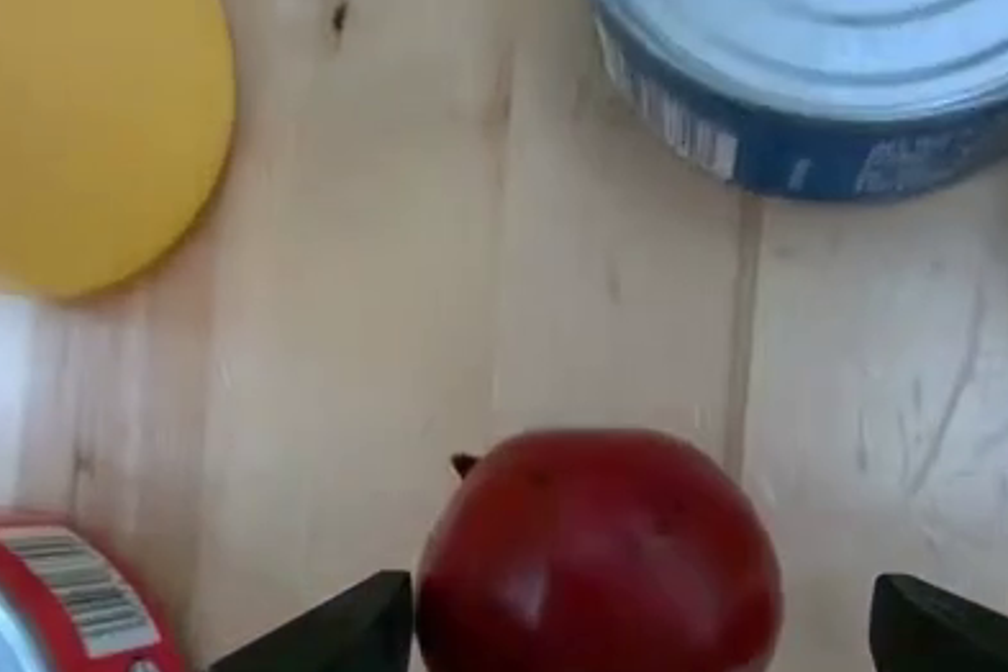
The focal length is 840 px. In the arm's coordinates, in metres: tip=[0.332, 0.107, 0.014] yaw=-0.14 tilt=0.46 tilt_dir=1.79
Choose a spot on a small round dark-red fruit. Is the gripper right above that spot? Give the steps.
Small round dark-red fruit: at (598, 604)
Going straight down, the gripper lands at: (646, 606)
Error right in the image ≈ -0.003 m
Error up in the image ≈ 0.002 m
Image right, in the arm's axes = (cos(yaw), sin(yaw)) = (cos(-0.14), sin(-0.14)) = (0.990, -0.140)
Image up, in the arm's axes = (-sin(yaw), cos(yaw)) = (0.140, 0.990)
Move = error right · image right + error up · image up = -0.003 · (0.990, -0.140) + 0.002 · (0.140, 0.990) = (-0.003, 0.002) m
Target = tip + move = (0.332, 0.107) + (-0.003, 0.002) = (0.329, 0.109) m
Length of the move = √((-0.003)² + 0.002²) = 0.004 m
Lined up (within 0.02 m)? 0.004 < 0.02, so yes
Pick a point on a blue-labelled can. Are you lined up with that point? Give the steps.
Blue-labelled can: at (873, 88)
Going straight down, the gripper lands at: (646, 606)
Error right in the image ≈ 0.029 m
Error up in the image ≈ 0.066 m
Image right, in the arm's axes = (cos(yaw), sin(yaw)) = (cos(-0.14), sin(-0.14)) = (0.990, -0.140)
Image up, in the arm's axes = (-sin(yaw), cos(yaw)) = (0.140, 0.990)
Move = error right · image right + error up · image up = 0.029 · (0.990, -0.140) + 0.066 · (0.140, 0.990) = (0.038, 0.061) m
Target = tip + move = (0.332, 0.107) + (0.038, 0.061) = (0.370, 0.168) m
Length of the move = √(0.038² + 0.061²) = 0.072 m
Lined up (within 0.02 m)? 0.072 ≥ 0.02, so no
